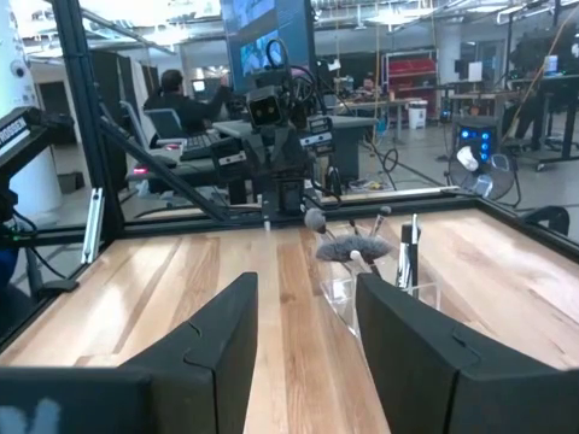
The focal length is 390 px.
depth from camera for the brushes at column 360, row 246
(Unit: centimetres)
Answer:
36.3 cm from the camera.
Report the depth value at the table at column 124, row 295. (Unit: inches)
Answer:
I'd estimate 20.8 in.
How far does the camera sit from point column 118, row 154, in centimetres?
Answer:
Around 75.4 cm.
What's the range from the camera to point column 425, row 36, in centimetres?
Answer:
It's about 408.3 cm away.
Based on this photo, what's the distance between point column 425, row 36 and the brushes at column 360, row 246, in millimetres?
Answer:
I get 4374 mm.
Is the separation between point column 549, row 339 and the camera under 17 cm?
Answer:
Nope
